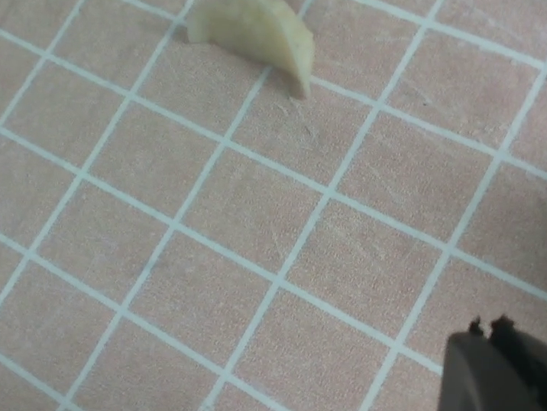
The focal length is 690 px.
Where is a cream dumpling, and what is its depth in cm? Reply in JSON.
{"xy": [254, 31], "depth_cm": 27.6}
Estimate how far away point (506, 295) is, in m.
0.242
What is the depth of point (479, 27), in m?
0.274
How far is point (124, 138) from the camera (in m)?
0.297
